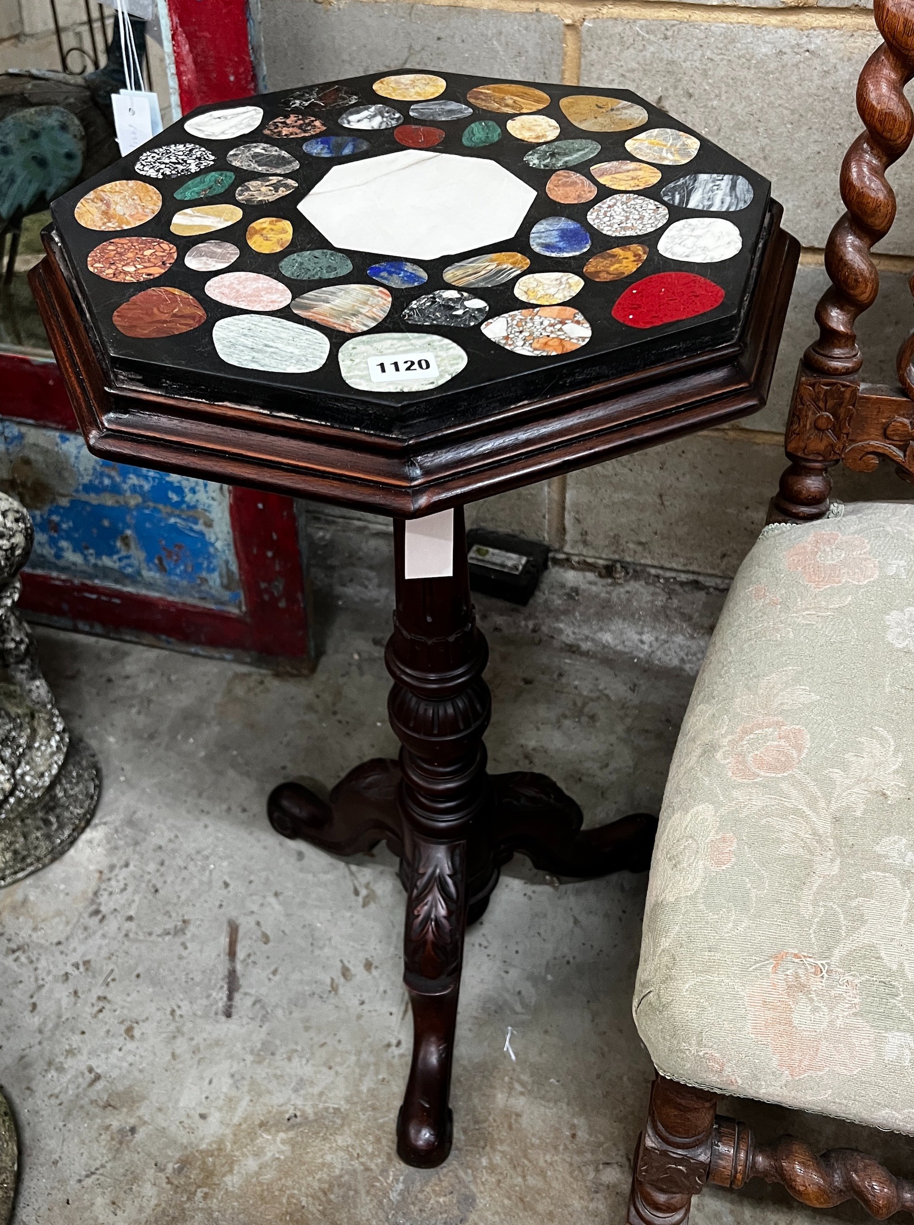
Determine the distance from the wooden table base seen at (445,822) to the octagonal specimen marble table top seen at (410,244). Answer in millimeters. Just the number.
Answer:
476
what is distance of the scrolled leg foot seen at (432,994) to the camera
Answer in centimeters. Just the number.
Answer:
128.0
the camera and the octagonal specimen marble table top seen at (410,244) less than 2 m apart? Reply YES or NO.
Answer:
YES
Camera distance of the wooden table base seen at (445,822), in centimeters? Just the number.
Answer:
128.9
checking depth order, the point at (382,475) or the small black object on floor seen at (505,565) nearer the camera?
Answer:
point at (382,475)
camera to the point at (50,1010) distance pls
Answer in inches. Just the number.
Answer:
53.8
